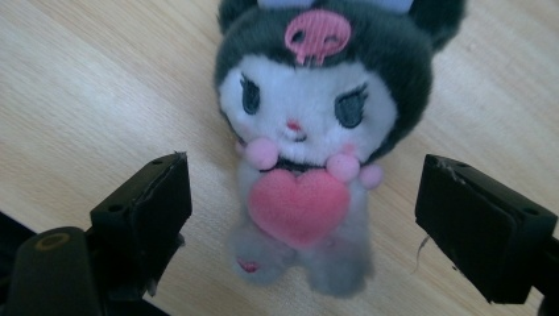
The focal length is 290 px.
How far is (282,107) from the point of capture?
0.087 m

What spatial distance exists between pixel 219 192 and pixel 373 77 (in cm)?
9.0

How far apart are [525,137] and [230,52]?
0.462ft

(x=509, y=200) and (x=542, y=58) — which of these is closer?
(x=509, y=200)

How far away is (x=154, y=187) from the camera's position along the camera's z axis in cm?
7.5

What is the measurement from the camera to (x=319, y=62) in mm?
81

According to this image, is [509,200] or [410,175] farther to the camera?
[410,175]

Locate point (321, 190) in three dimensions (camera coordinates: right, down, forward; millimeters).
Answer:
(13, 10, 88)

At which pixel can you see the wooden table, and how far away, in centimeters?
(85, 86), 12.9 centimeters

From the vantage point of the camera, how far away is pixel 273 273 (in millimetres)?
95

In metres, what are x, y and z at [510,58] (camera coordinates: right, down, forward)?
(0.104, -0.045, 0.128)

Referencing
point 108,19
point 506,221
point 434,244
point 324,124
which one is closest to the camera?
point 506,221

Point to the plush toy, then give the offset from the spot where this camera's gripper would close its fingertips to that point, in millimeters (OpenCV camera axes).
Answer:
(306, 138), offset (0, -12, -23)

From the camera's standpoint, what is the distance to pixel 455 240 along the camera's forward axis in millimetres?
78

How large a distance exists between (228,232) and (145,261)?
3.01 inches

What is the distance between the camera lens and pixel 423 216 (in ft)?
0.305

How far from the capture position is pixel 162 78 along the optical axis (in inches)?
5.05

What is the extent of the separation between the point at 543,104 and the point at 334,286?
13.0cm

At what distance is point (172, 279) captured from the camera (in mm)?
147
